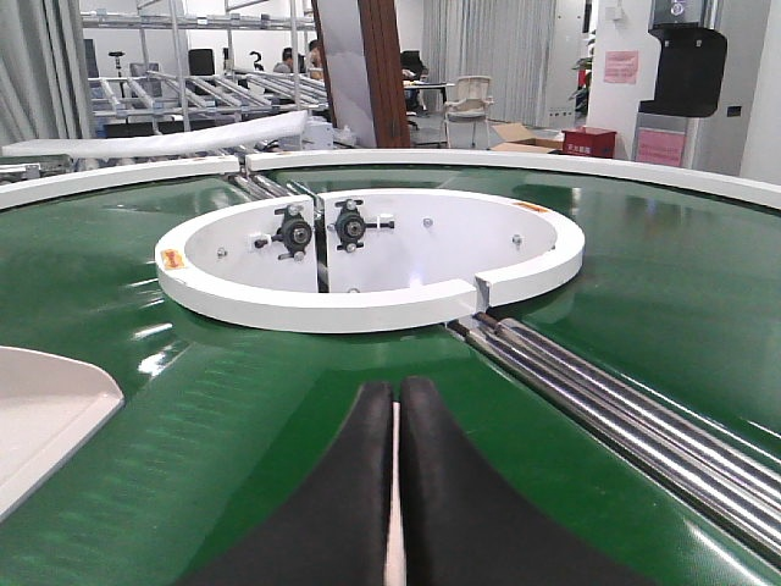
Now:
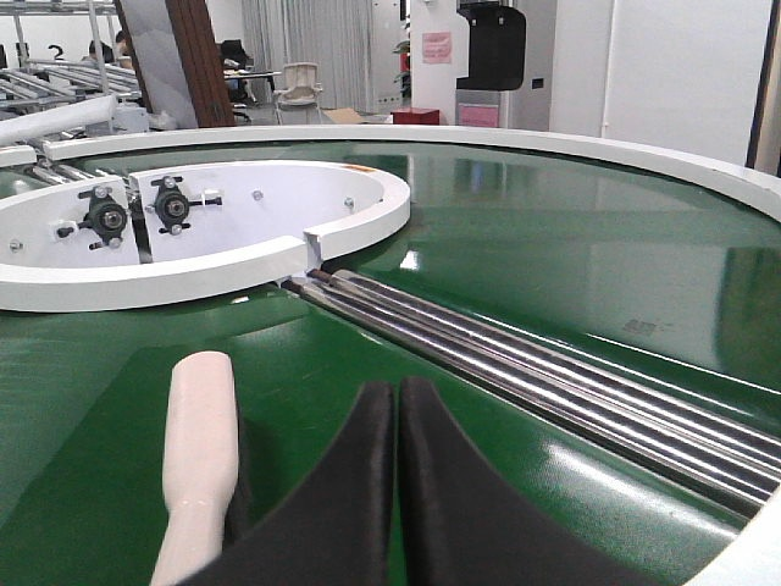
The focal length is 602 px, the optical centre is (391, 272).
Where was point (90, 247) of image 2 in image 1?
[279, 257]
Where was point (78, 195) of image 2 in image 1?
[274, 212]
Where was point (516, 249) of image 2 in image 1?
[697, 318]
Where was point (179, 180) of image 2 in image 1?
[360, 203]
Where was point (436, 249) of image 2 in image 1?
[606, 307]
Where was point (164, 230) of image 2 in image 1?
[340, 247]
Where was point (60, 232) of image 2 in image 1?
[256, 243]
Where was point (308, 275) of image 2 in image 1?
[473, 317]
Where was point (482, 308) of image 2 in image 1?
[650, 381]
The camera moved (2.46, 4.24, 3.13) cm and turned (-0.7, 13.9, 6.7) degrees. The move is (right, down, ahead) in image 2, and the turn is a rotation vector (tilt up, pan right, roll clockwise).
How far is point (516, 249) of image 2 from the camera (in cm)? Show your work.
Same point in image 1: (697, 318)
Lens distortion: small
With the camera's turn undone = (697, 318) rotated by (0.7, -13.9, -6.7) degrees = (533, 282)
Disparity in y = 282 − 249 = 33 px
Pixels from centre = 282 − 272 = 10 px
Depth = (focal length × move down − pixels from centre × move ahead) / disparity = (602 × 4.24 − 10 × 3.13) / 33 = (2552.48 − 31.3) / 33 = 2521.18 / 33 = 76.4 cm
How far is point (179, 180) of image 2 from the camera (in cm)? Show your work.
Same point in image 1: (360, 203)
Lens distortion: small
With the camera's turn undone = (360, 203) rotated by (0.7, -13.9, -6.7) degrees = (200, 205)
Disparity in y = 205 − 180 = 25 px
Pixels from centre = 205 − 272 = -67 px
Depth = (focal length × move down − pixels from centre × move ahead) / disparity = (602 × 4.24 − (-67) × 3.13) / 25 = (2552.48 − (-209.71)) / 25 = 2762.19 / 25 = 110.5 cm
